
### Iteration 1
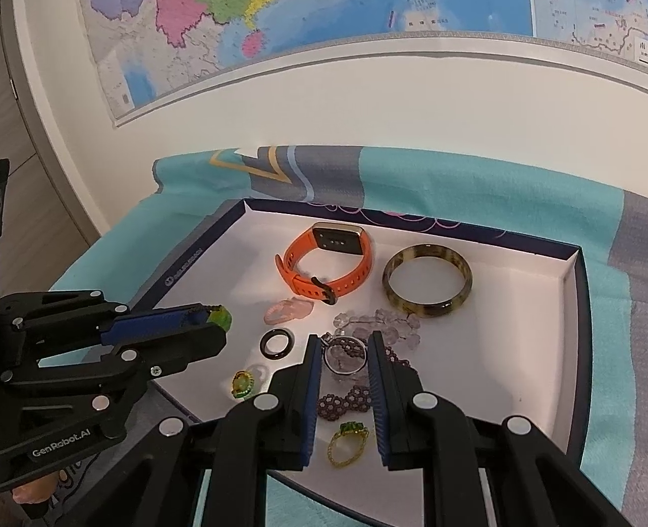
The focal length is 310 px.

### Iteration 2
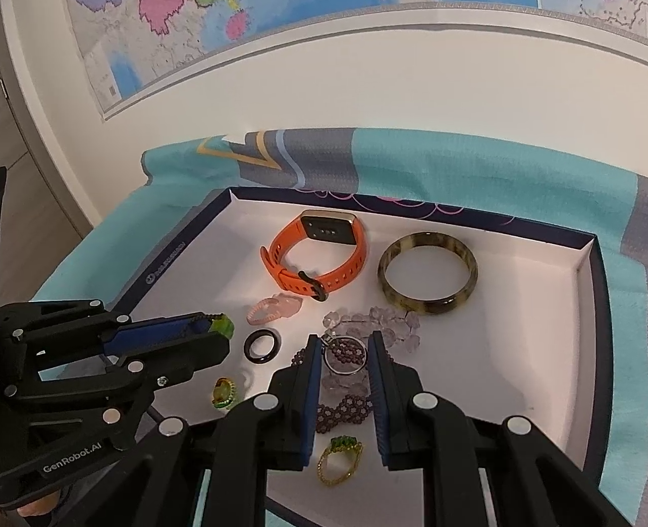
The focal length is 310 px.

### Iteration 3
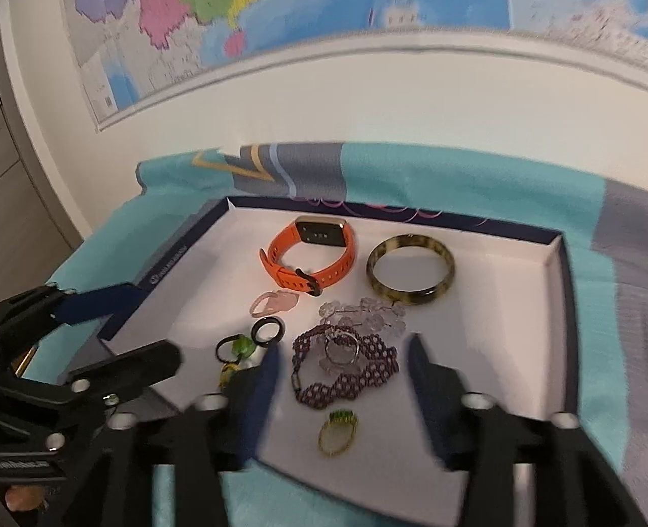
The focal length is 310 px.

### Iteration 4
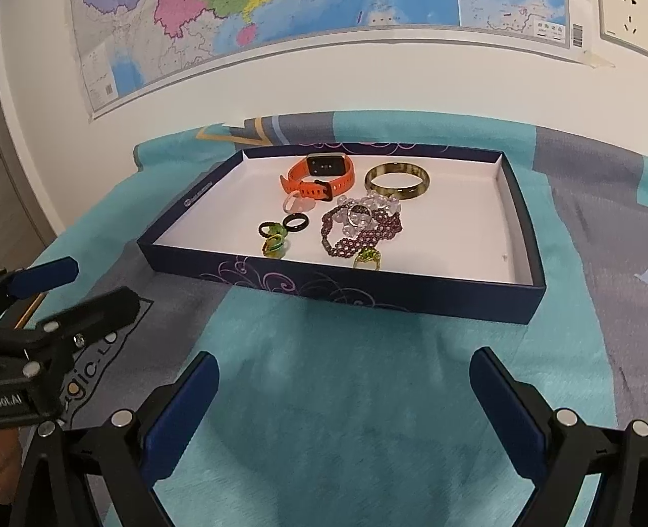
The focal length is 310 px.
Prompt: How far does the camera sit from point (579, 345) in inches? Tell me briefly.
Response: The depth is 5.1 inches.

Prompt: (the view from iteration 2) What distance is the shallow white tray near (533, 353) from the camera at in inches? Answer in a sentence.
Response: The camera is 5.1 inches from the shallow white tray near (533, 353).

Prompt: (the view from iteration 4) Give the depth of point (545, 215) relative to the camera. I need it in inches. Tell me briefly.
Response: The camera is 8.5 inches from point (545, 215).

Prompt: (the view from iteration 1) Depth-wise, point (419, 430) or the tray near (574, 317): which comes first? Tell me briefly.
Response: The closer one is point (419, 430).

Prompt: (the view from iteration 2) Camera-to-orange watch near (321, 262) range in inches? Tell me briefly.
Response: It's 8.5 inches away.

